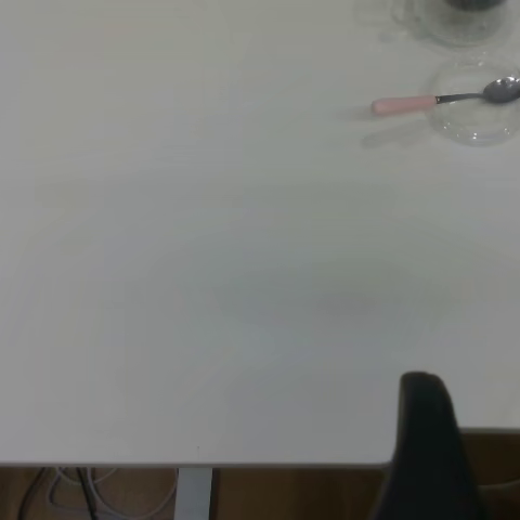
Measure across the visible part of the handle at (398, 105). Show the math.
Physical size ≈ 5.5 cm
Endpoints: (371, 108), (435, 103)
Apparent size = √((435 − 371)² + (108 − 103)²) = 64 px
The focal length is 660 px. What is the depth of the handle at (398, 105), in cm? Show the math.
Depth = focal length × physical size ÷ apparent size = 660 × 5.5 ÷ 64 = 56.7 cm
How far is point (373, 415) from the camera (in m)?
0.457
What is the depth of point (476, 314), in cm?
48.7
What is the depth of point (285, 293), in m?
0.497
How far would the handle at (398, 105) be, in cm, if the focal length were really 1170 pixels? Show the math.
Depth = focal length × physical size ÷ apparent size = 1170 × 5.5 ÷ 64 = 100.5 cm
